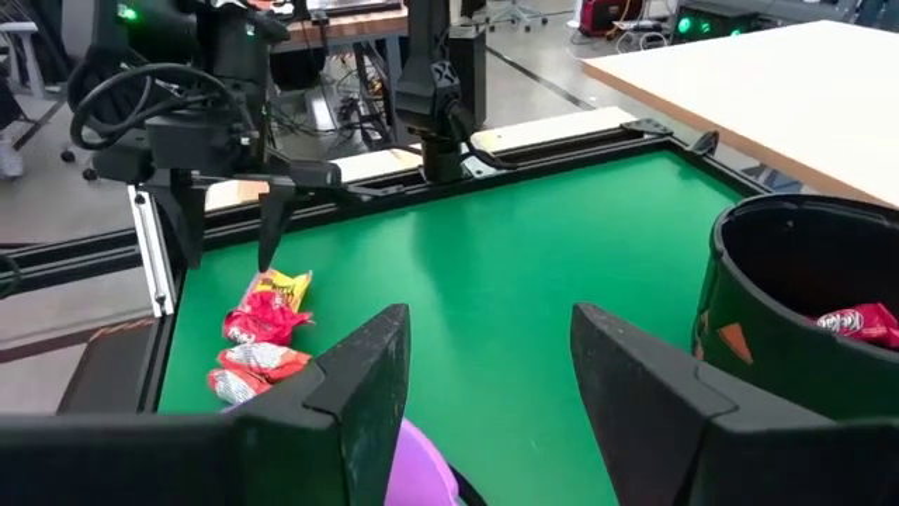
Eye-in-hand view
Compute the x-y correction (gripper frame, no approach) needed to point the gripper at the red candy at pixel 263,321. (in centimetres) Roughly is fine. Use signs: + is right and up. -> (-19, -17)
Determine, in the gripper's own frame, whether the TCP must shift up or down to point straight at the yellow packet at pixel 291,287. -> down
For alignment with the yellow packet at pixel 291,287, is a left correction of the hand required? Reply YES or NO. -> YES
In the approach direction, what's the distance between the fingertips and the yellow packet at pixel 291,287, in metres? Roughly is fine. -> 0.35
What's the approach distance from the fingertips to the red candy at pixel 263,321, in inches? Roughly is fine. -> 12
